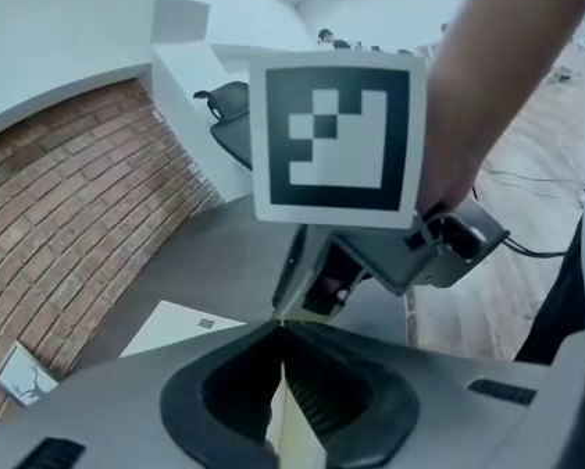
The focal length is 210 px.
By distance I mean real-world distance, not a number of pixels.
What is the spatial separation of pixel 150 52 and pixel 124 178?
55.1 centimetres

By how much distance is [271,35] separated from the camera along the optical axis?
170.3cm

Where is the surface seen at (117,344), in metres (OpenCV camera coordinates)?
(-0.409, 0.271, 0.374)

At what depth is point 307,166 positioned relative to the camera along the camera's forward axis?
3.54 inches

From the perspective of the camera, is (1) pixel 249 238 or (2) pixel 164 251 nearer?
(1) pixel 249 238

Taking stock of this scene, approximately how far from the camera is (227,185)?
991 millimetres

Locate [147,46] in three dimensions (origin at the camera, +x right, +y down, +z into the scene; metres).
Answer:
(-0.580, -0.767, 0.549)

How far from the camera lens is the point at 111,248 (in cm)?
56.4

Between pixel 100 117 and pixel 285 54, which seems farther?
pixel 100 117

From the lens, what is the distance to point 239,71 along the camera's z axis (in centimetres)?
136.9

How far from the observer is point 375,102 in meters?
0.074

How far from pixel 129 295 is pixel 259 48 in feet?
6.714

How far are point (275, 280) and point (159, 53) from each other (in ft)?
3.265

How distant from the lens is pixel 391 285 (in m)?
0.115

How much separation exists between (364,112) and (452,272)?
0.129 meters

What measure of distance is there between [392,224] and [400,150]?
0.034 m

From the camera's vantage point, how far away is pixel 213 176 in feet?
3.171

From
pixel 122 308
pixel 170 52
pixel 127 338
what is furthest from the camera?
pixel 170 52

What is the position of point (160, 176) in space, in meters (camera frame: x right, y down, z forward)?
(-0.552, -0.242, 0.759)

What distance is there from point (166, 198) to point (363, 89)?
89.8cm

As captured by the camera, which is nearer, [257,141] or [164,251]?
[257,141]

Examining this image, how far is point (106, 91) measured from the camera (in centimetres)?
54.4

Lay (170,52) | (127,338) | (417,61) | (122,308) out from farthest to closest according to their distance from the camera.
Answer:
(170,52) → (122,308) → (127,338) → (417,61)
